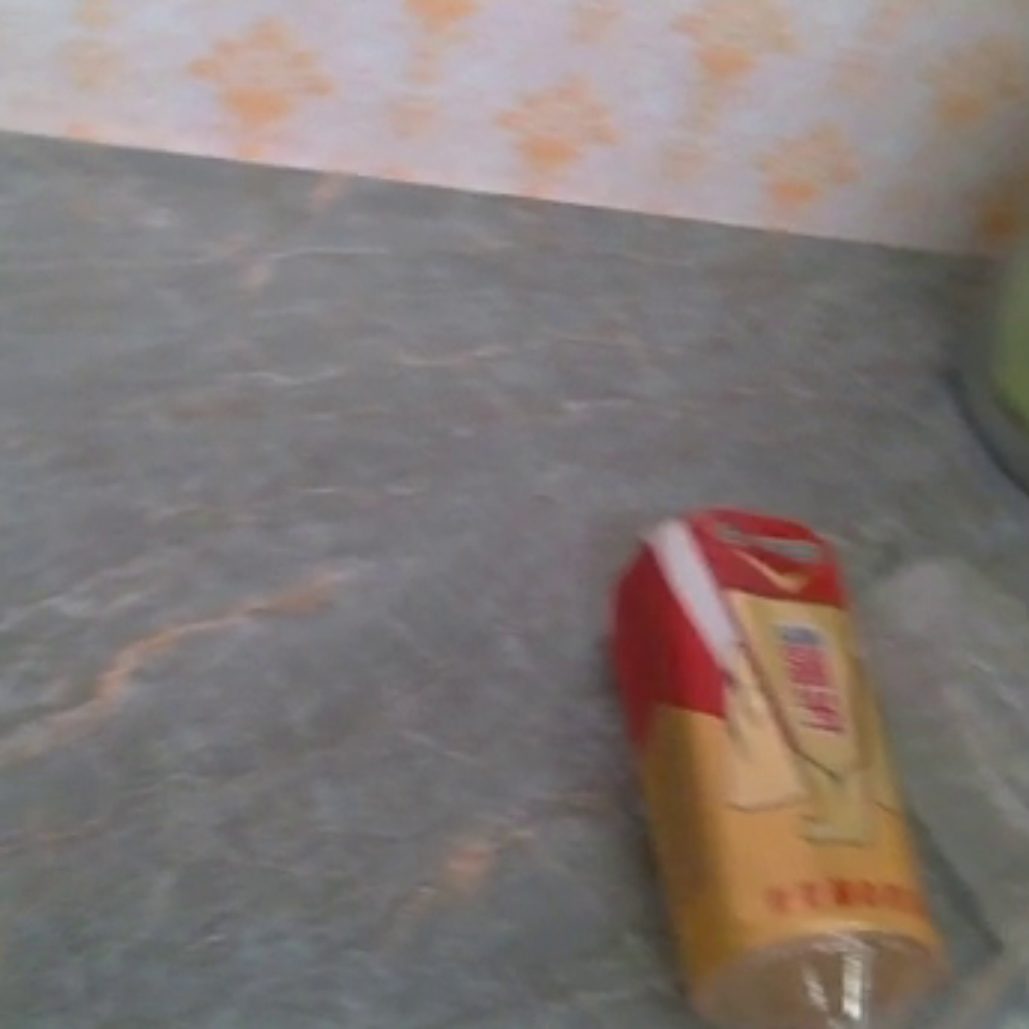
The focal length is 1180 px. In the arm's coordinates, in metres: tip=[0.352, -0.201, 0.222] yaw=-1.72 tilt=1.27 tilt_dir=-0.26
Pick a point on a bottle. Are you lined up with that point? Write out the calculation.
Bottle: pixel (776, 818)
Where the gripper would land if it went straight down: below the image
Offset right in the image ≈ 0.122 m
Offset up in the image ≈ 0.113 m
Image right, in the arm's axes = (cos(yaw), sin(yaw)) = (cos(-1.72), sin(-1.72)) = (-0.149, -0.989)
Image up, in the arm's axes = (-sin(yaw), cos(yaw)) = (0.989, -0.149)
Move = offset right × image right + offset up × image up = 0.122 × (-0.149, -0.989) + 0.113 × (0.989, -0.149) = (0.094, -0.137) m
New position = tip + move = (0.352, -0.201) + (0.094, -0.137) = (0.446, -0.338) m
Distance to move = √(0.094² + (-0.137)²) = 0.166 m
Lined up (within 0.02 m)? 0.166 ≥ 0.02, so no
